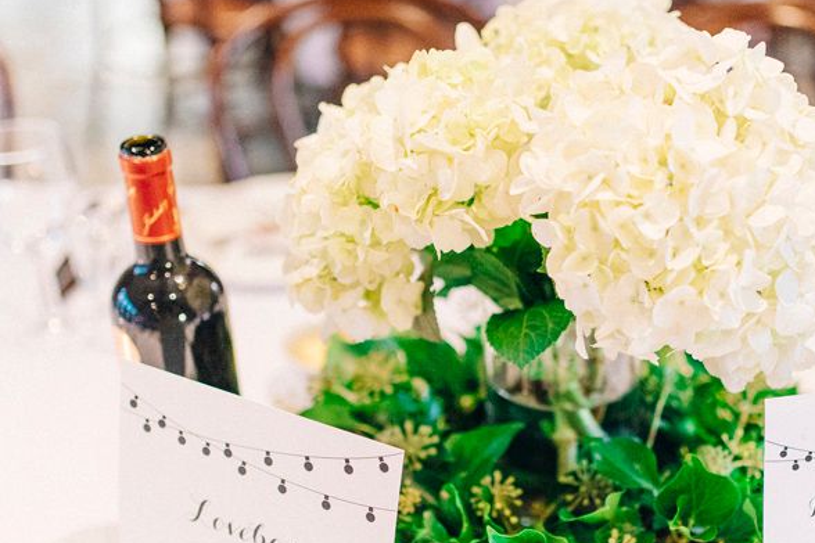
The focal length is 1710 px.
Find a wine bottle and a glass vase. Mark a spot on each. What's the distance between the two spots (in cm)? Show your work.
Wine bottle: pixel (168, 281), depth ≈ 100.8 cm
Glass vase: pixel (564, 389), depth ≈ 101.6 cm
Gap across the image ≈ 24.3 cm
Depth gap = 101.6 - 100.8 = 0.8 cm
Straight-line distance = √(gap across the image² + depth gap²) = √(24.3² + 0.8²) = 24.3 cm
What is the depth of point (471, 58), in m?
0.907
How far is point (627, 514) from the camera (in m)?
0.949
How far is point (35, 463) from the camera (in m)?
1.165
